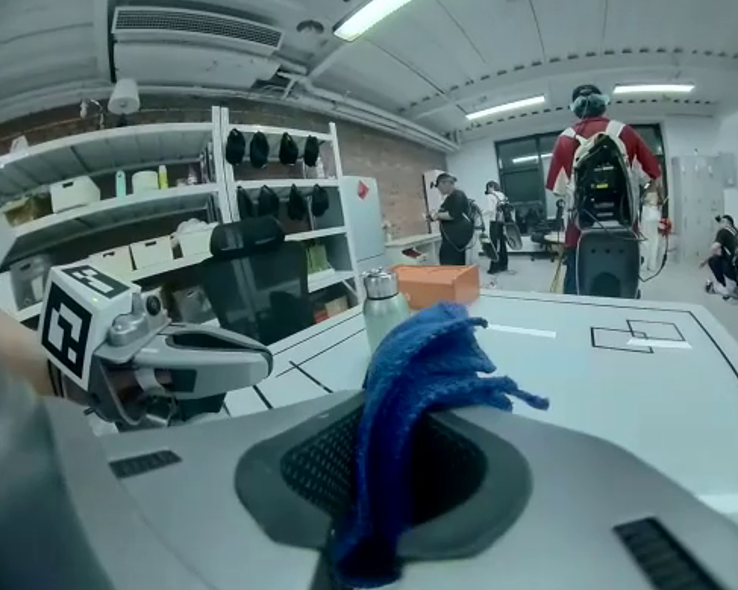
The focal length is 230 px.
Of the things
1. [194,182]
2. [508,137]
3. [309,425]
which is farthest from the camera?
[508,137]

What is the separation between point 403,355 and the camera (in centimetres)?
8.3

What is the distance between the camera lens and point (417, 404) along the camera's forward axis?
0.08 meters

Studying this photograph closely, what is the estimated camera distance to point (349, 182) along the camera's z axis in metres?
2.08

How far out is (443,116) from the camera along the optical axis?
10.868ft

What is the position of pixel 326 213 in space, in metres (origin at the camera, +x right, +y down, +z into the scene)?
(-0.430, -0.804, 2.178)

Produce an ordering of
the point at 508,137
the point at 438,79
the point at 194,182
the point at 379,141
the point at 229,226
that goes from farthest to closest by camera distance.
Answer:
the point at 508,137 → the point at 379,141 → the point at 438,79 → the point at 194,182 → the point at 229,226

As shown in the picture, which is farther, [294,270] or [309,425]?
[294,270]

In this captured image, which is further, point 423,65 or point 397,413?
point 423,65

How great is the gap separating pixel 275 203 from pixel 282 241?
1.985 feet

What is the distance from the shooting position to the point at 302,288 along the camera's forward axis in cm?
114.2

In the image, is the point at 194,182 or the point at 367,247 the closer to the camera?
the point at 194,182

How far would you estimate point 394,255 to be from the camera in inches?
114.13

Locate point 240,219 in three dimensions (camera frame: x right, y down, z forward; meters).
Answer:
(-0.889, -0.502, 1.429)

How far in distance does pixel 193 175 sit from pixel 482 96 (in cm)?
367.3

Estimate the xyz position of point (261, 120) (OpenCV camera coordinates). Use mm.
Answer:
(-1183, -1799, 1943)

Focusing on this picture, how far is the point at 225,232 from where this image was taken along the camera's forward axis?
974 millimetres

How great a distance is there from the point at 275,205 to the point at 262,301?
2.643ft

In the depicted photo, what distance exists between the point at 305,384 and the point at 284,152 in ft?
5.84

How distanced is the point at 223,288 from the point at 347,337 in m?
0.82

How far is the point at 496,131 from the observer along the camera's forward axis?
3.68 metres

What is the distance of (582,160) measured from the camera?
0.67 metres

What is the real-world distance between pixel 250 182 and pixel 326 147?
1105 millimetres
